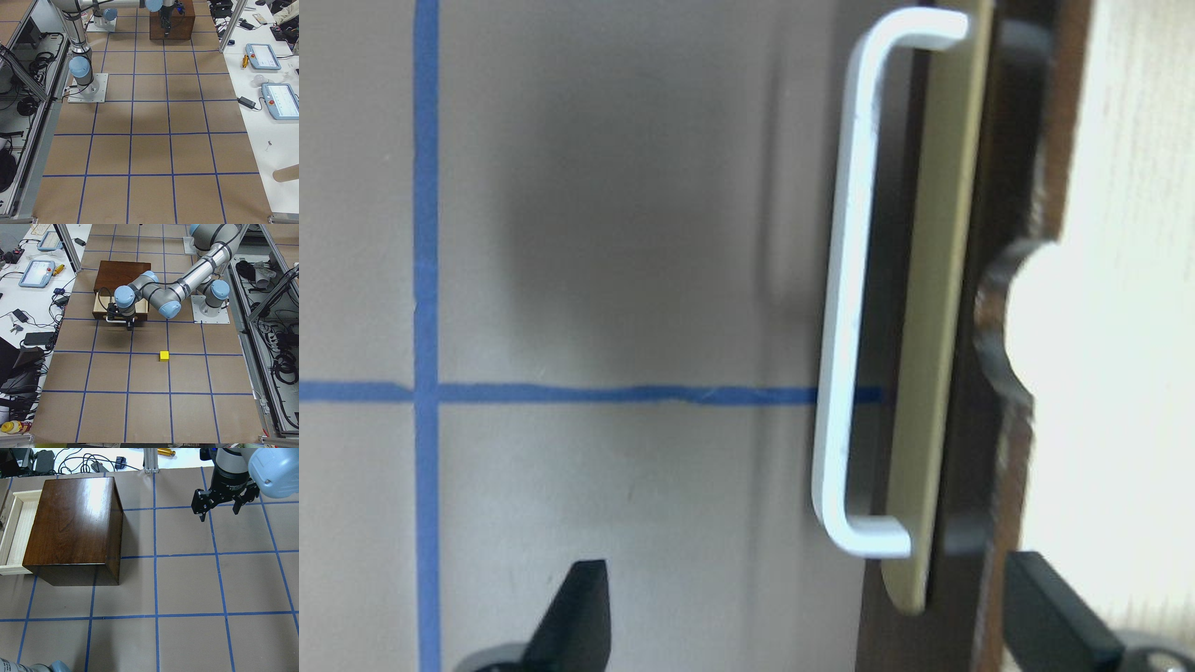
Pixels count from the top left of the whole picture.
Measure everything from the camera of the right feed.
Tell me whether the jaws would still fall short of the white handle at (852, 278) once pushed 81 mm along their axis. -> nope
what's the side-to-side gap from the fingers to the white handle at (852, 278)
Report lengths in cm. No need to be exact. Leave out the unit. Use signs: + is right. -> 2
